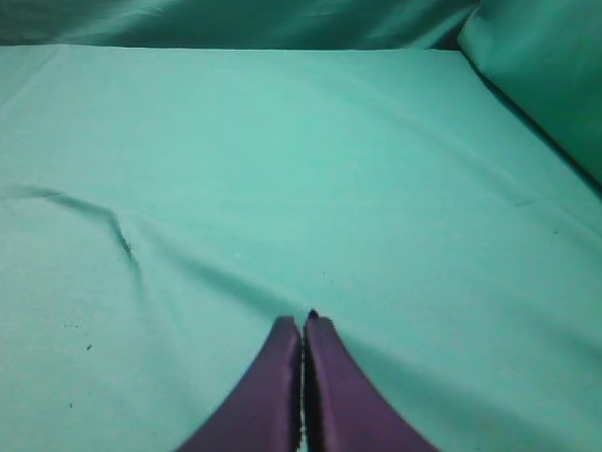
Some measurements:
> Tell me the distance from the camera to point column 280, row 432. In inches, please. Just the number.
2.9
> Tell me the distance from the camera to point column 524, row 261. In inches, please. Just the number.
13.0
> Tell me the distance from the camera to point column 437, row 101. In inches, please. Just the number.
20.0
> Tell me the distance from the camera to point column 168, row 402. In inches, please. Just the number.
10.0
